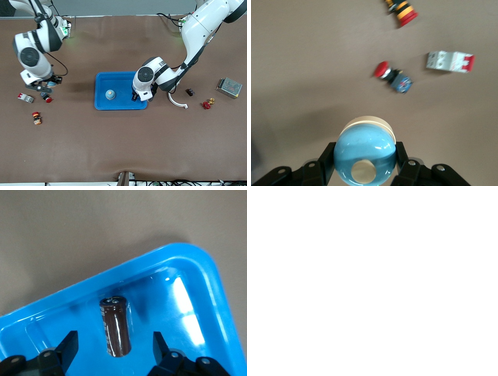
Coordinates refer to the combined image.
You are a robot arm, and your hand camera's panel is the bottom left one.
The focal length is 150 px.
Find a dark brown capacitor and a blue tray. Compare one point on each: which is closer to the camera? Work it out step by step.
Dark brown capacitor: pixel (116, 326), depth ≈ 15.1 cm
Blue tray: pixel (175, 251), depth ≈ 12.3 cm
Compare the depths: 12.3 < 15.1
Closer: blue tray
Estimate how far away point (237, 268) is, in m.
0.152
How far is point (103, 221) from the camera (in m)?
0.156
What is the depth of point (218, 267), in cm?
15.4
